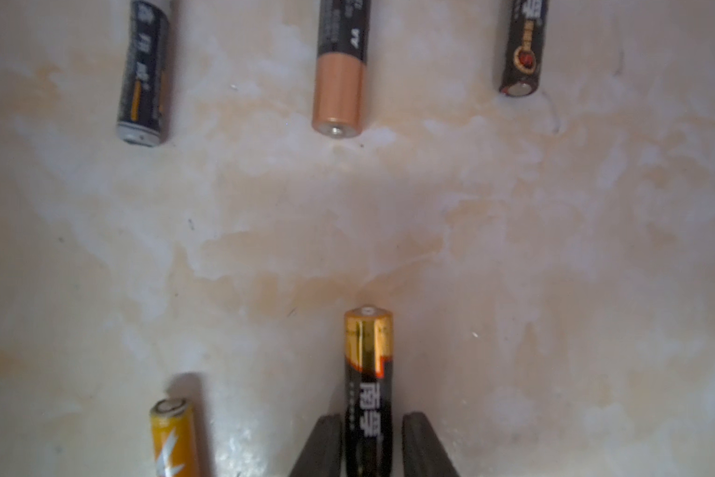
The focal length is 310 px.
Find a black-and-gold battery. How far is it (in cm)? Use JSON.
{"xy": [367, 321], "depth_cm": 8.7}
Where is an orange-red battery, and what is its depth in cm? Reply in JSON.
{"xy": [171, 412], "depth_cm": 8.8}
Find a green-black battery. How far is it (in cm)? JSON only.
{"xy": [140, 113], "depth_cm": 8.3}
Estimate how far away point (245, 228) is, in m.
0.094
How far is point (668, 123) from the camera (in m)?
0.105
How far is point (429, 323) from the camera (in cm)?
10.1
